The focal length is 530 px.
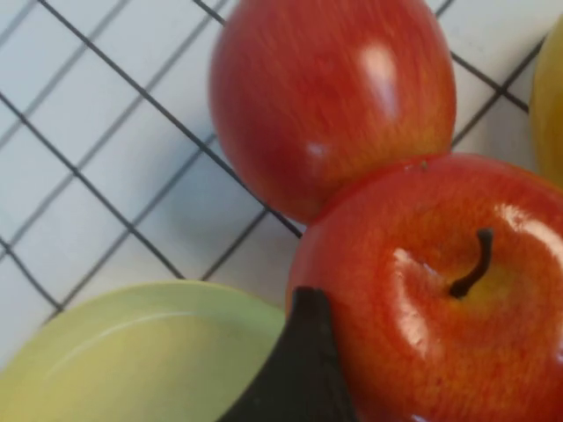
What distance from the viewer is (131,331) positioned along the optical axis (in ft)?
0.729

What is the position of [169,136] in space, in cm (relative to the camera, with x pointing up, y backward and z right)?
(3.7, -24.1, -4.9)

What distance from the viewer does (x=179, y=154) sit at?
238 mm

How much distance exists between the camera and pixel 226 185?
9.09 inches

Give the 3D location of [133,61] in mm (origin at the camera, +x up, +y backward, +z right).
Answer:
(74, -251, -68)

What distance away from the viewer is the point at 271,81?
144 mm

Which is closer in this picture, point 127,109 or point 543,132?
point 543,132

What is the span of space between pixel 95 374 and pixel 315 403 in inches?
6.86

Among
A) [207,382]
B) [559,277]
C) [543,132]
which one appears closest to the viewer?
[559,277]

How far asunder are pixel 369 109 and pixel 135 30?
0.158 m

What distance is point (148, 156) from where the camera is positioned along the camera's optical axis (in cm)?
24.1

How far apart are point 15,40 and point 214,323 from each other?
175 millimetres

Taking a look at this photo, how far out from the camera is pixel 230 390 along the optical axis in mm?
212

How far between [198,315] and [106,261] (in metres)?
0.052

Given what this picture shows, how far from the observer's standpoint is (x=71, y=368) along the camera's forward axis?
0.224 metres

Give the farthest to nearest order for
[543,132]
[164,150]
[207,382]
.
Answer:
[164,150] > [207,382] > [543,132]

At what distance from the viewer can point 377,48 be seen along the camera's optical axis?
139mm

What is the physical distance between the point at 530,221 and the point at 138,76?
20.0 centimetres

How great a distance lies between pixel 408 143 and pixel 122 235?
14.3 cm

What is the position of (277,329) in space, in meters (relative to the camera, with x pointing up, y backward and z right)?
(-0.043, -0.206, 0.000)

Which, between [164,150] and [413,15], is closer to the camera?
[413,15]

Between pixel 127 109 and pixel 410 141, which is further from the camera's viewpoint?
pixel 127 109

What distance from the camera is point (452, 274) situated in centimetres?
9.9
